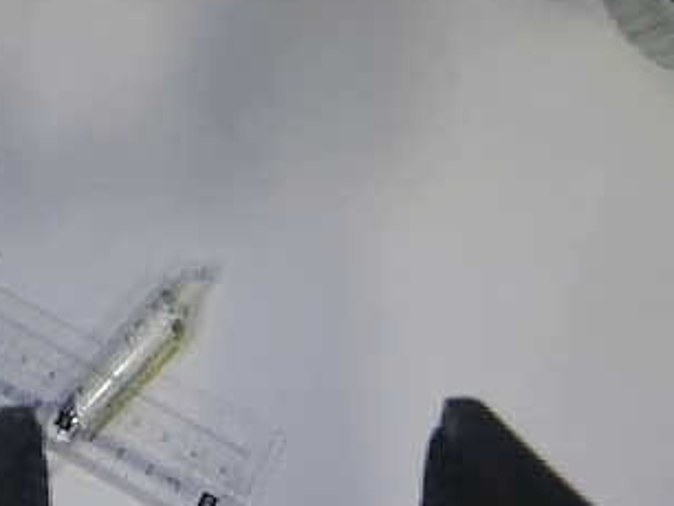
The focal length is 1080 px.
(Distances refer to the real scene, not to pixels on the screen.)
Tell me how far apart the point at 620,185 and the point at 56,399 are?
0.185 m

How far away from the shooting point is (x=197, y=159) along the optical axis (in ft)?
1.095

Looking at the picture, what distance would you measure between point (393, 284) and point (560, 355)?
0.054 metres

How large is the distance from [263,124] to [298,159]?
1.6cm

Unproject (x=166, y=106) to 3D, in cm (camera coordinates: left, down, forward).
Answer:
(5.3, -4.6, 33.3)

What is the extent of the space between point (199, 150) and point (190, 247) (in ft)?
0.100

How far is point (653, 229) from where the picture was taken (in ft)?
1.088

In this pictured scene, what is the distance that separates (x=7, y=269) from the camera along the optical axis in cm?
33.7

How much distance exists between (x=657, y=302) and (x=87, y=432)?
177 millimetres

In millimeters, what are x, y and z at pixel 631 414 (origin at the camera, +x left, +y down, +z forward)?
(-87, 48, 334)

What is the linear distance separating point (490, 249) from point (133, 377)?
0.380ft

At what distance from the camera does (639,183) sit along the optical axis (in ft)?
1.086

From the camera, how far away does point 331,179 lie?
1.093ft

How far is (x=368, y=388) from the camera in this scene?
1.101 ft

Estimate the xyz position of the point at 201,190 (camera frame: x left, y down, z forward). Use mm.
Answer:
(42, -20, 334)

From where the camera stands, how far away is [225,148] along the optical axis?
0.334 metres

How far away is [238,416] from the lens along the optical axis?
337 mm

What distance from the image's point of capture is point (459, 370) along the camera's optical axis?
0.335 meters
